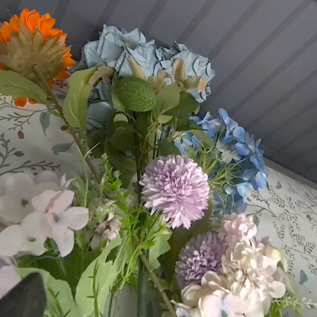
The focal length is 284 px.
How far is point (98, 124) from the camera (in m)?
0.366
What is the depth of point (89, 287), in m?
0.215
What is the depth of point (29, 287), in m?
0.086
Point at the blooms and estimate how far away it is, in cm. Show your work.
Location: (174, 188)
Edges: (146, 166), (203, 210)
Apparent size = sqrt((203 - 146)**2 + (210 - 166)**2) = 72 px
Physical size ~ 6.3 cm
Depth = focal length * physical size / apparent size = 284 * 6.3 / 72 = 24.9 cm
